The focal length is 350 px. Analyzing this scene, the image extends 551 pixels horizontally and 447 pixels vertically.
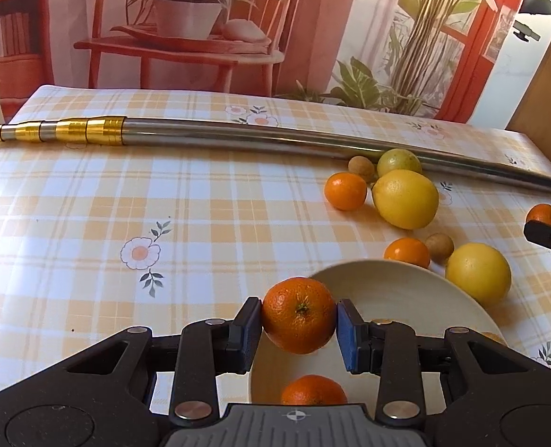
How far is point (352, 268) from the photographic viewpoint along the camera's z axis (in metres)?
0.25

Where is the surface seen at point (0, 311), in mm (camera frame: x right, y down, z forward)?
(-201, 63, 193)

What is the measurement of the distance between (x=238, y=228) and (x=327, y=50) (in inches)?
22.26

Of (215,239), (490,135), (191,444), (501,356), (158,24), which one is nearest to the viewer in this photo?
(191,444)

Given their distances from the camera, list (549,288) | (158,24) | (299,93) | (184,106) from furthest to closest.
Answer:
(299,93), (158,24), (184,106), (549,288)

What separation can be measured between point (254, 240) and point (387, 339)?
0.20 m

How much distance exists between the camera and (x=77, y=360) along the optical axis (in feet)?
0.24

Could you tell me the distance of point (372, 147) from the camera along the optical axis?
0.37m

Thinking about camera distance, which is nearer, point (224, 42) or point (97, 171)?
point (97, 171)

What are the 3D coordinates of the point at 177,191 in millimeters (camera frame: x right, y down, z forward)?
(-88, -29, 308)

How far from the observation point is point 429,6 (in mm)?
593

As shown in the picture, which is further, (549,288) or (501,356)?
(549,288)

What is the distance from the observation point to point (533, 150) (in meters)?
0.57

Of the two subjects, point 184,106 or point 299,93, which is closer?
point 184,106

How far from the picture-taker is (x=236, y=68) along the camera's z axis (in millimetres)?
708

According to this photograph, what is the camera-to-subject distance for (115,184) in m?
0.30

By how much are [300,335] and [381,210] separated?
8.08 inches

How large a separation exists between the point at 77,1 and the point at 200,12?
275 mm

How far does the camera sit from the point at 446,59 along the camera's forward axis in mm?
679

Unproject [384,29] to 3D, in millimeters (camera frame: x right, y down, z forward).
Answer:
(226, -412, 646)

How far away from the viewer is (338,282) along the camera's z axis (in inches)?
9.64

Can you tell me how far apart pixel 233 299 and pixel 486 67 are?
815 mm

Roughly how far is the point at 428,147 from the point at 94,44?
69.7cm
